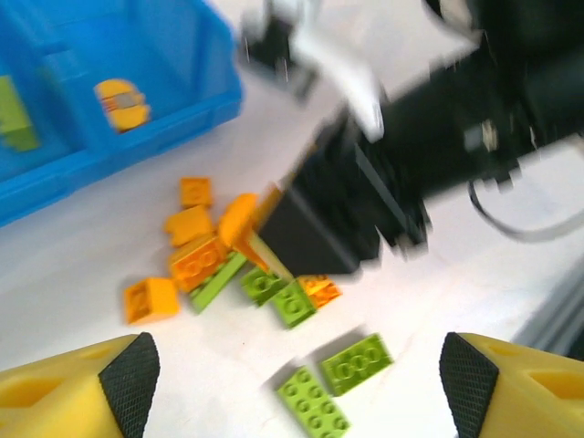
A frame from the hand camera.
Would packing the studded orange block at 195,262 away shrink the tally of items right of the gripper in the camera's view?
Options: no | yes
no
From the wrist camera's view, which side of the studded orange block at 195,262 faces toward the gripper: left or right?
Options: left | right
right
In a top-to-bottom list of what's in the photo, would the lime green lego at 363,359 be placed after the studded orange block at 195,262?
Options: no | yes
yes
